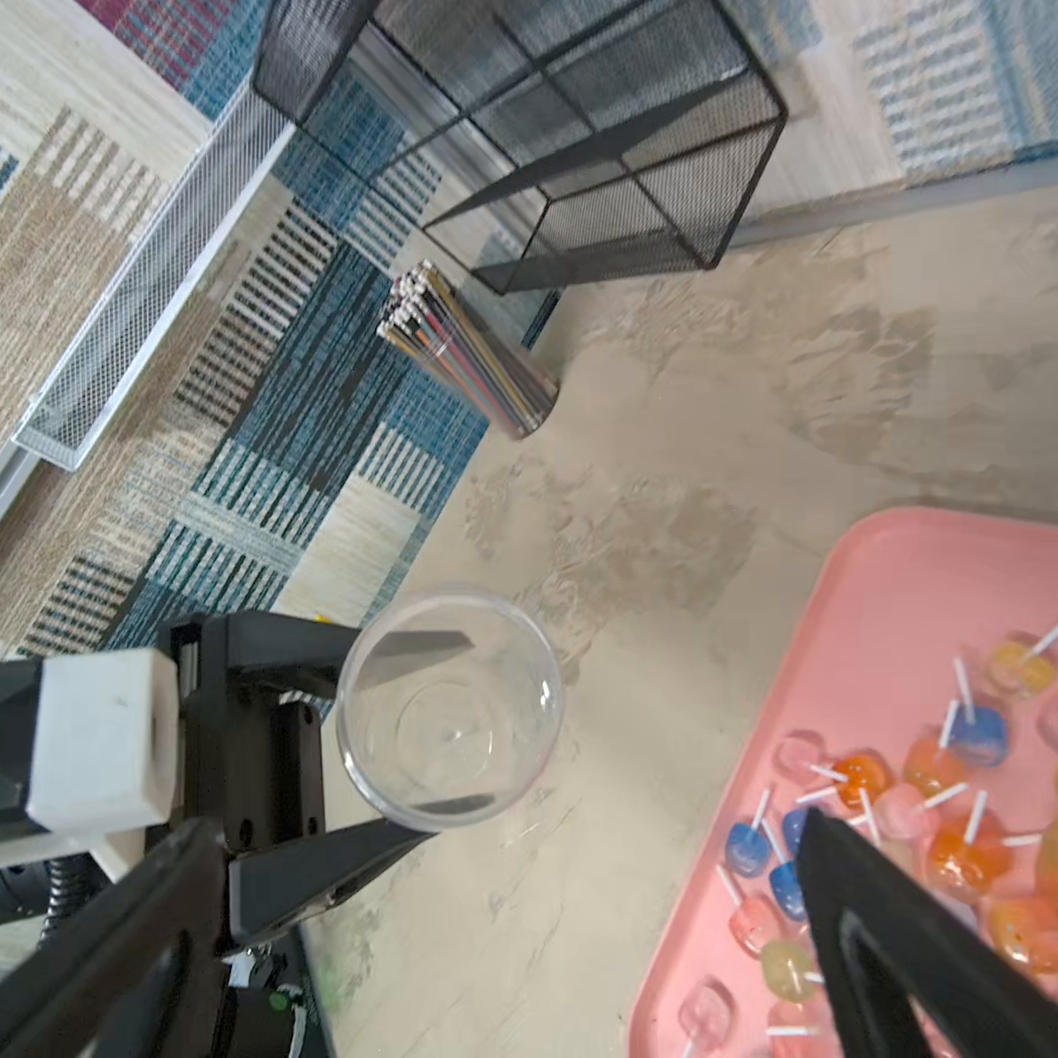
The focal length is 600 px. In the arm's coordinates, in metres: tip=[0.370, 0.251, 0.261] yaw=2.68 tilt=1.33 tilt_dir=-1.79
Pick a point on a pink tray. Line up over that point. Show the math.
Pink tray: at (963, 578)
Where the gripper would land: (985, 1025)
Gap right in the image: about 0.067 m, after correcting for the viewing angle (in raw pixels, the point is left of the landing spot)
Gap up in the image: about 0.155 m
Image right, in the arm's axes = (cos(yaw), sin(yaw)) = (cos(2.68), sin(2.68)) = (-0.895, 0.445)
Image up, in the arm's axes = (-sin(yaw), cos(yaw)) = (-0.445, -0.895)
Move = gap right * image right + gap up * image up = 0.067 * (-0.895, 0.445) + 0.155 * (-0.445, -0.895) = (-0.129, -0.109) m
Target = tip + move = (0.370, 0.251) + (-0.129, -0.109) = (0.241, 0.142) m
Length of the move = sqrt((-0.129)^2 + (-0.109)^2) = 0.169 m
Already lined up (within 0.02 m)? 0.169 >= 0.02, so no
